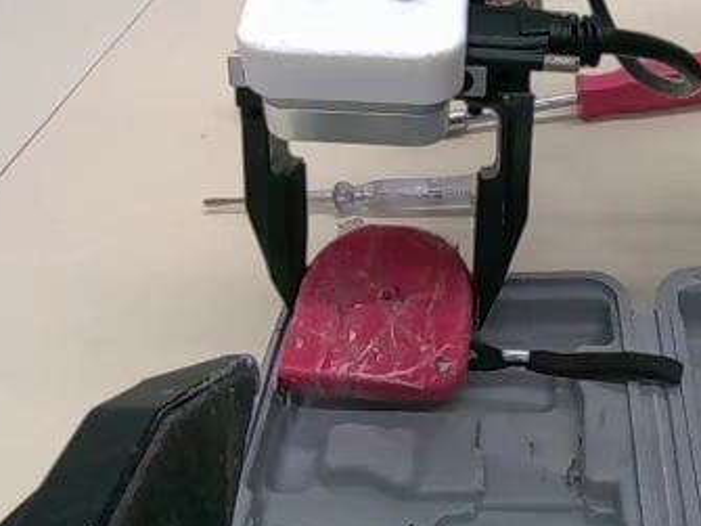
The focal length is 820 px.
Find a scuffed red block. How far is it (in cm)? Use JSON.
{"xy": [381, 315], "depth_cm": 25.3}
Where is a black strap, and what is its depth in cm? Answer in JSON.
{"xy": [616, 367], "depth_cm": 25.0}
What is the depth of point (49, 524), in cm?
6.1
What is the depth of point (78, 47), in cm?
52.1
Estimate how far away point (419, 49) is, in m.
0.15
